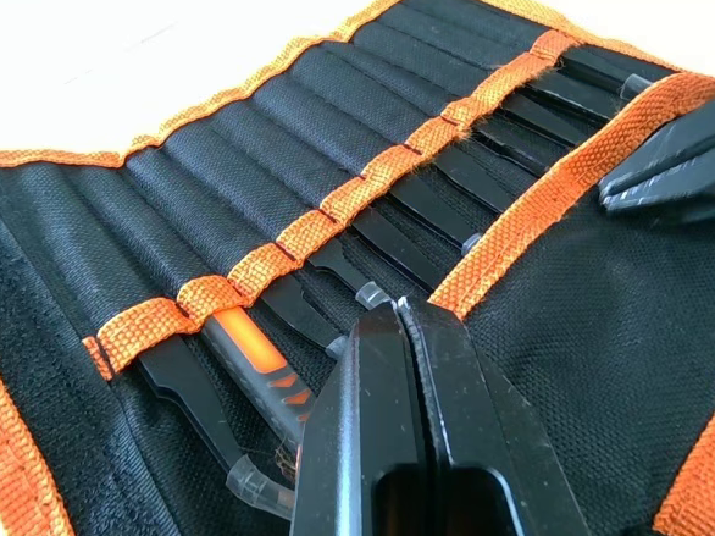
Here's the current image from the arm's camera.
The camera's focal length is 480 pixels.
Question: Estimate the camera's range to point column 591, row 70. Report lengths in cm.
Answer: About 15.3 centimeters.

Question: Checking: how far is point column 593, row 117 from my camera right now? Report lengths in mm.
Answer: About 145 millimeters.

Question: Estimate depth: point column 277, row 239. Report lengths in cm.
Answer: About 11.7 centimeters.

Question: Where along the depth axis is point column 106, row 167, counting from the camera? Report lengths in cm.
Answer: About 13.3 centimeters.

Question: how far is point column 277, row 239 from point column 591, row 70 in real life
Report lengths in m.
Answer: About 0.115 meters.

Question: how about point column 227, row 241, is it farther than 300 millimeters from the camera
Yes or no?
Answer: No.

